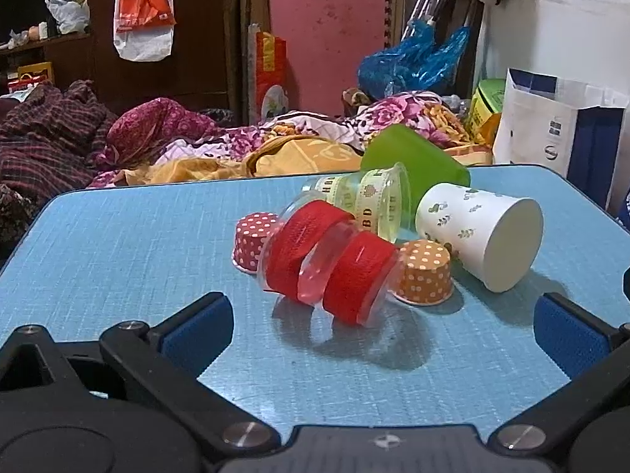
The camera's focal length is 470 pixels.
If the white paper cup at (494,233) had to go to where the orange dotted cup at (425,283) is, what would the move be in the camera's left/right, up/down and forward/back directions? (Unit: centimetres) Count right and down and forward as positive.
-4.3, 3.4, 0.9

Is the white paper cup at (494,233) too wide to grasp if the fingers open to 14 centimeters?
no

